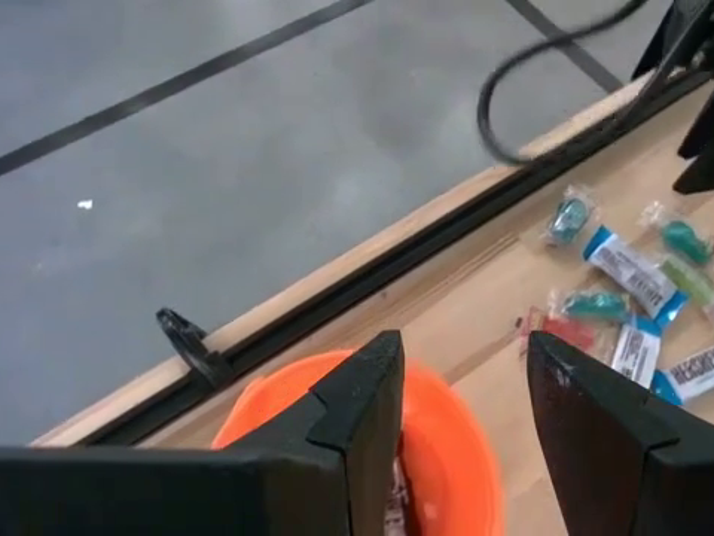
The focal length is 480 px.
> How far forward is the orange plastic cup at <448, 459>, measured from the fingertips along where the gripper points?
0.113 metres
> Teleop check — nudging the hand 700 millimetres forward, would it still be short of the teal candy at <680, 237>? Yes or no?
no
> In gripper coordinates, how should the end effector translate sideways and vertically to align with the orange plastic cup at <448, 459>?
right: 0.001 metres, down: 0.128 metres
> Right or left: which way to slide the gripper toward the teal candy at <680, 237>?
right
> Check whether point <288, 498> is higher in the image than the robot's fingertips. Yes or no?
no
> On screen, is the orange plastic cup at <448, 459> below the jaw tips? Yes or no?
yes
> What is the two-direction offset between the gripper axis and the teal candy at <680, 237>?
right: 0.208 metres, down: 0.058 metres
